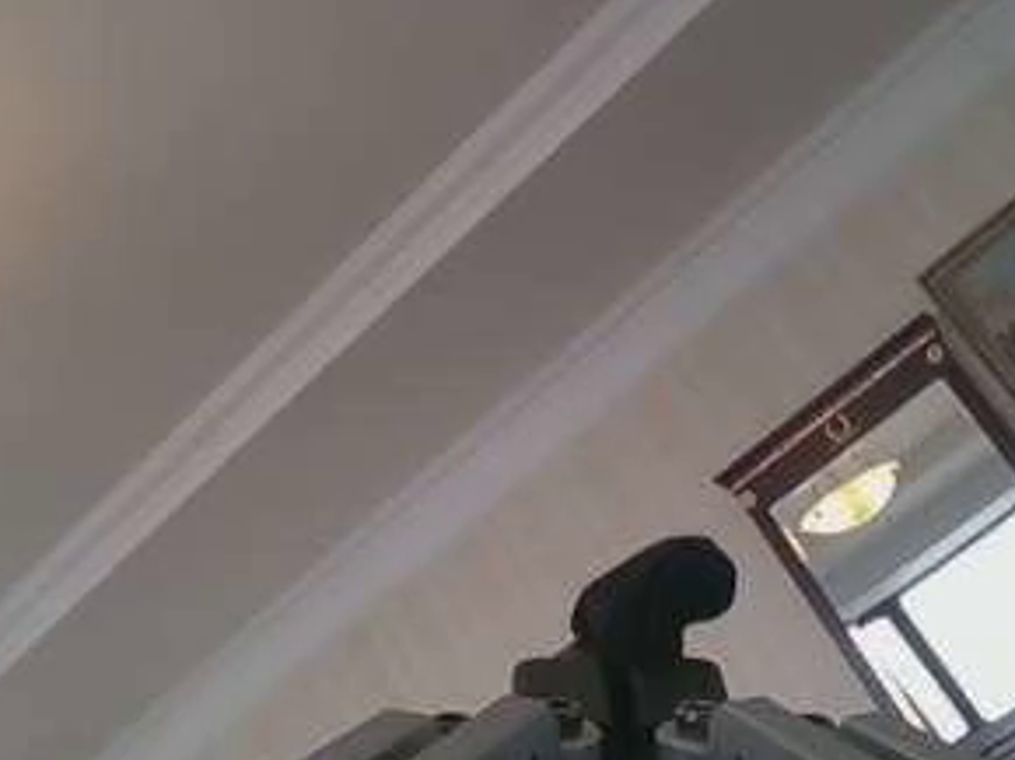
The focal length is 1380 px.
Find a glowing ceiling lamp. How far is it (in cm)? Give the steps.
Pixel: (859, 499)
Endpoints: (802, 532), (896, 478)
Size in pixels = sqrt((896 - 802)^2 + (532 - 478)^2) = 108 px
Physical size ≈ 29.2 cm
Distance = focal length * physical size / size in pixels = 1380 * 29.2 / 108 = 373.1 cm
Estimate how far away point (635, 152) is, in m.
3.342
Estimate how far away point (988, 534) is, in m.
3.503
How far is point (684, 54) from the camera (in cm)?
309.7
